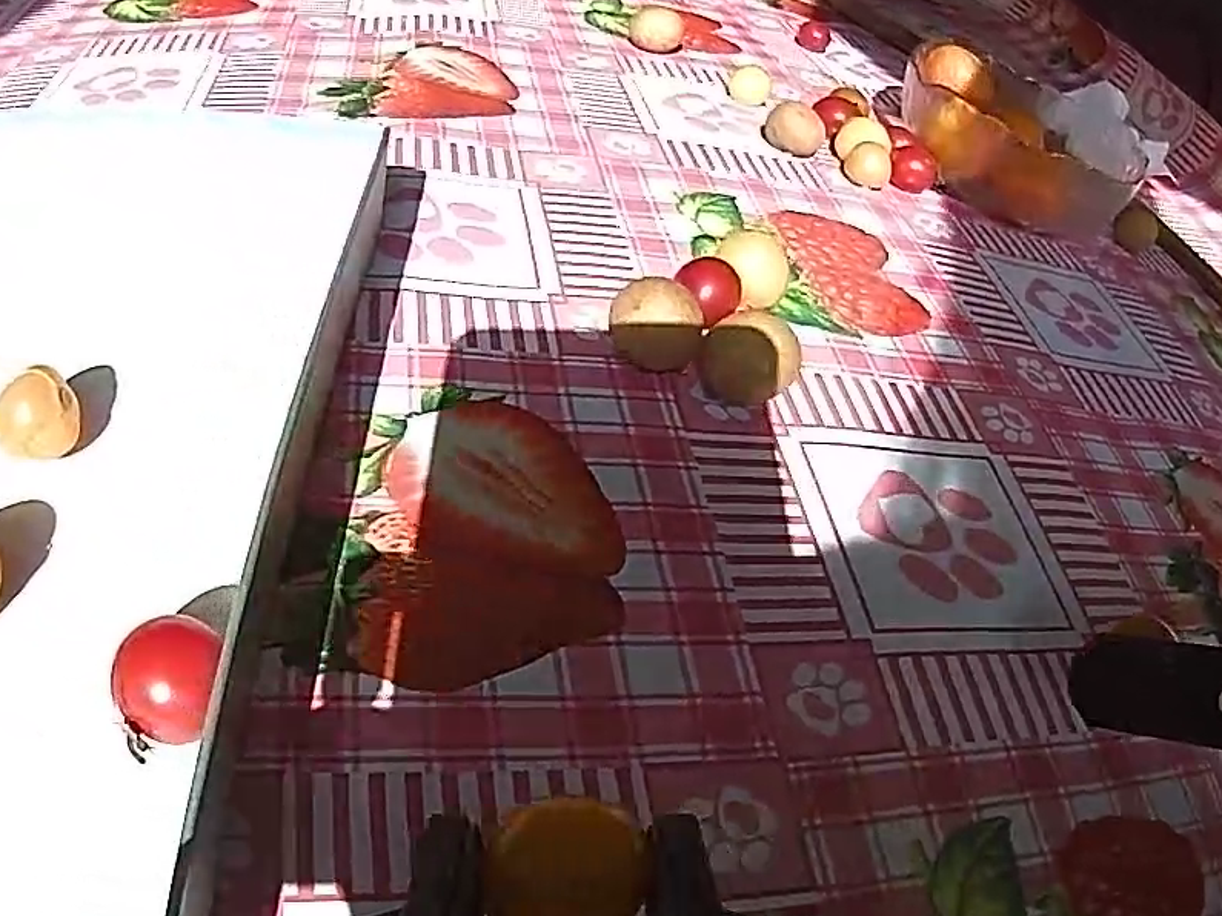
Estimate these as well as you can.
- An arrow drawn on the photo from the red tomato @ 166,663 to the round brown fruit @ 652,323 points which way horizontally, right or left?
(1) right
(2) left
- (1) right
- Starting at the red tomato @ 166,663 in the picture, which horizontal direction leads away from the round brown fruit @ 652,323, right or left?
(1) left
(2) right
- (1) left
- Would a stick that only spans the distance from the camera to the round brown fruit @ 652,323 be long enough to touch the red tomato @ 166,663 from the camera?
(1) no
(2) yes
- (2) yes
